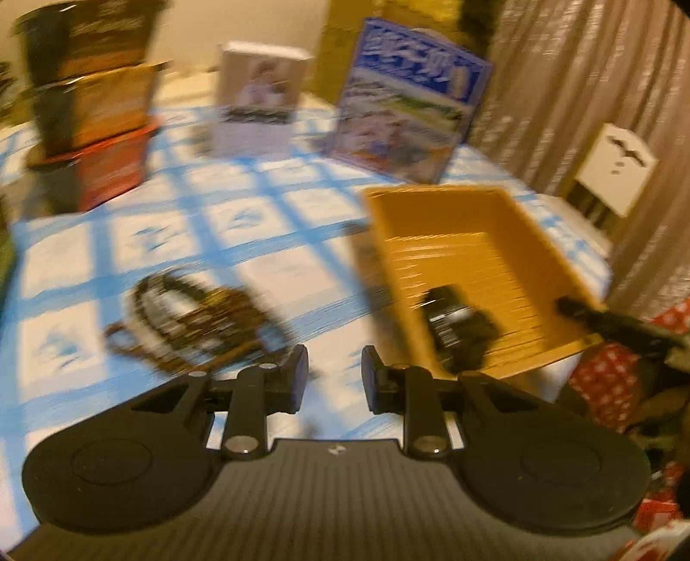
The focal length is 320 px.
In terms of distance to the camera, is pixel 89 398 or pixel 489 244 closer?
pixel 89 398

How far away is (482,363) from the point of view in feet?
0.851

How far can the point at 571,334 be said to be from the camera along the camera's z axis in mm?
261

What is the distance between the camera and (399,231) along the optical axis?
0.412 meters

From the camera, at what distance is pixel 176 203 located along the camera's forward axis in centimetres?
36.1

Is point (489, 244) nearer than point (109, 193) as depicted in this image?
No

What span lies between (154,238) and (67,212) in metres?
0.139

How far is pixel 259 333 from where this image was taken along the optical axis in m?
0.250

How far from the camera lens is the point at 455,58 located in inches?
16.42

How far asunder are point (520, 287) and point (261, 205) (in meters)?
0.344

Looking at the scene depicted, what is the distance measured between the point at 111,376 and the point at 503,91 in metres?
2.121

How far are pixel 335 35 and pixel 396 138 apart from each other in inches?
24.08

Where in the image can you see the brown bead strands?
[194,319]

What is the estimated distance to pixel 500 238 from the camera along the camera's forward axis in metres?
0.392

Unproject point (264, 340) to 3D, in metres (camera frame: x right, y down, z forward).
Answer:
(-0.057, 0.053, 0.249)

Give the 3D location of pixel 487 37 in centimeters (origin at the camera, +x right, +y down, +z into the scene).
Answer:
(92.7, -143.9, 140.6)

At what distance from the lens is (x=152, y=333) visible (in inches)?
8.91

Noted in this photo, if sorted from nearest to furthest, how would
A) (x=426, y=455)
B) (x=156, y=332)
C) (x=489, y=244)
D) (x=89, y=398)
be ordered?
(x=426, y=455)
(x=89, y=398)
(x=156, y=332)
(x=489, y=244)
